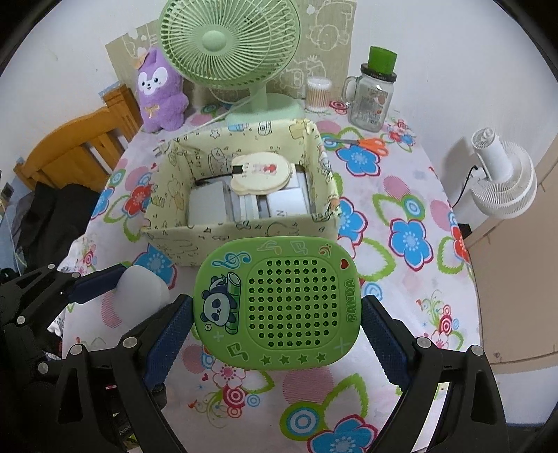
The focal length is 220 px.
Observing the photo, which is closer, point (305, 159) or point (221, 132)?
point (221, 132)

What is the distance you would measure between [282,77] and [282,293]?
517mm

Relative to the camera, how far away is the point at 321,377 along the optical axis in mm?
203

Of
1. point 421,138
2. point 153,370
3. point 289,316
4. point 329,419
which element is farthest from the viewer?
point 421,138

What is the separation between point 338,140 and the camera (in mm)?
372

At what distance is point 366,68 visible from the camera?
279mm

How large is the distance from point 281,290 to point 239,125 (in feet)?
0.75

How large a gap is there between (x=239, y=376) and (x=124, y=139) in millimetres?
742

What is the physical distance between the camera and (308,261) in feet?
0.37

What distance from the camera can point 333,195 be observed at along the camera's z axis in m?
0.19

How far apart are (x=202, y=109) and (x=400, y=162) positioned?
0.48 meters

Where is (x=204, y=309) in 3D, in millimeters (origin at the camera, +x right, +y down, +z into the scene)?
(-39, 38, 105)

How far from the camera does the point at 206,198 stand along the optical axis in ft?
0.89

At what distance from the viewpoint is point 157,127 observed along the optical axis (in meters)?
0.41

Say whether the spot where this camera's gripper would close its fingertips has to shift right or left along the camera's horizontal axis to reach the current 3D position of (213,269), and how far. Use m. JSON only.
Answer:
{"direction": "left", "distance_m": 0.036}

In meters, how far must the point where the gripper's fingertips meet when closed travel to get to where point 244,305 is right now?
0.03

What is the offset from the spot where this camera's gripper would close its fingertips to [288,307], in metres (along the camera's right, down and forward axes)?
(0.005, -0.001, -0.022)

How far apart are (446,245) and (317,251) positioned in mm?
292

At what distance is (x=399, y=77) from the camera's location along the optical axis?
1.188 feet

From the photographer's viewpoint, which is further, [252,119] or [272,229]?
[252,119]

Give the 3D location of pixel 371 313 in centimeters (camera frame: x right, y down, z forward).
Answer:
(4.6, 3.7, 9.4)

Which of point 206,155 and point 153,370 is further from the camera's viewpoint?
point 206,155

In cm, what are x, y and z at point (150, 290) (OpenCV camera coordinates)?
(-8.8, 3.6, 12.6)

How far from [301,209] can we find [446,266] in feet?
0.80

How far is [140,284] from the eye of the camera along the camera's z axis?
5.05 inches

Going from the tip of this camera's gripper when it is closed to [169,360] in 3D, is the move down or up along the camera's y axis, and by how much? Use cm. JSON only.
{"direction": "down", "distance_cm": 1.8}

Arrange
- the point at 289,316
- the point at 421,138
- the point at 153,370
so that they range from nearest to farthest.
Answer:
the point at 153,370 < the point at 289,316 < the point at 421,138
